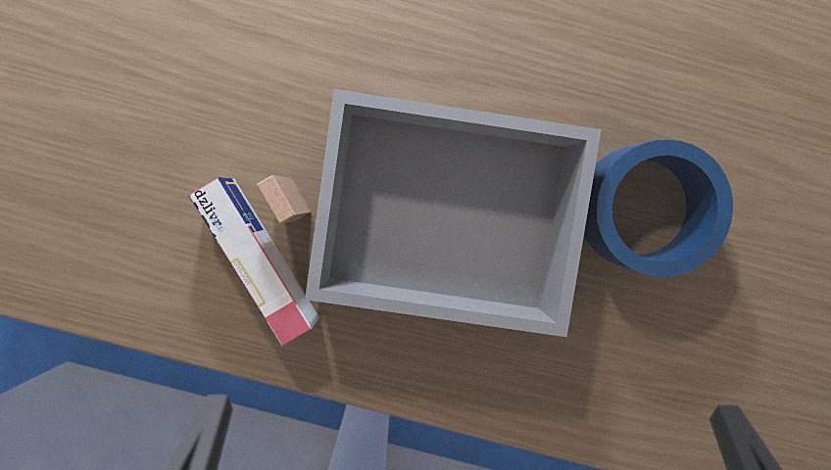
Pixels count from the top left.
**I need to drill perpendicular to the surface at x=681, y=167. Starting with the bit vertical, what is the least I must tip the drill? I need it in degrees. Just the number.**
90

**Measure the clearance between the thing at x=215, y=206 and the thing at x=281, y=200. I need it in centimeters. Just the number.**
2.5

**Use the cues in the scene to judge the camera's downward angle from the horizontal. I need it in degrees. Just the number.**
86

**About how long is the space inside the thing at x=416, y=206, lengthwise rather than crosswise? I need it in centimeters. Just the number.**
16.6

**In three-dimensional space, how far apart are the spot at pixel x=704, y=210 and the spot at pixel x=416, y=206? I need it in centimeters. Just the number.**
21.5

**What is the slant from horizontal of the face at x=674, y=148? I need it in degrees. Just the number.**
0

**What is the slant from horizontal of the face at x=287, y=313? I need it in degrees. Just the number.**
0

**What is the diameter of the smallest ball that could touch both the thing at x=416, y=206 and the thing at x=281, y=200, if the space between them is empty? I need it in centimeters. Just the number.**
1.4

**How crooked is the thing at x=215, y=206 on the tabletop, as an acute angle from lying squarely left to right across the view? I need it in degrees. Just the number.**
59

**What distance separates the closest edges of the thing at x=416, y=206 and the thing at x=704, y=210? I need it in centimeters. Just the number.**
1.1

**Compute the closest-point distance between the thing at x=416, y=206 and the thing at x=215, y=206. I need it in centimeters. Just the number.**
1.2

